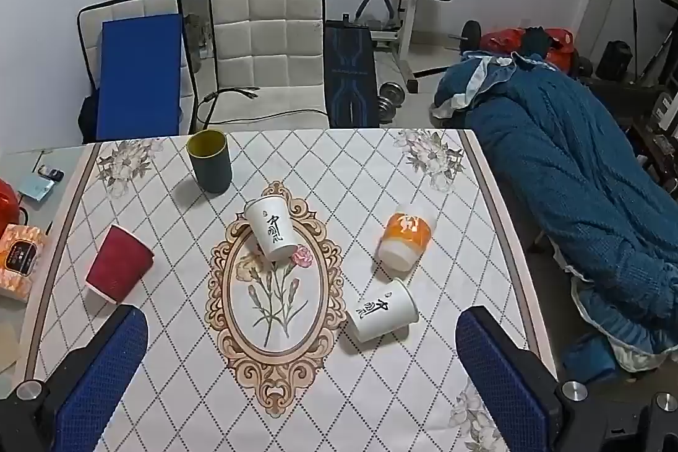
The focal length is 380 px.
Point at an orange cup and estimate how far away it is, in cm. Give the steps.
Pixel: (406, 241)
Edges: (385, 227), (427, 245)
Size in the image = √((427 − 385)² + (245 − 227)²) = 46 px
Real size ≈ 7.2 cm
Distance from the camera = focal length × real size / size in the image = 380 × 7.2 / 46 = 59.5 cm
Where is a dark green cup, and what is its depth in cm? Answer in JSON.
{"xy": [209, 161], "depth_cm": 62.4}
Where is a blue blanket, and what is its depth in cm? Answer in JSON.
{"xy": [594, 201], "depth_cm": 105.5}
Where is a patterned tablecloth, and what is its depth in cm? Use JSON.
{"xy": [365, 399], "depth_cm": 47.4}
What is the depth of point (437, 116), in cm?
184.8
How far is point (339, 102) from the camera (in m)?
1.737
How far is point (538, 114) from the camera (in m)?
1.400
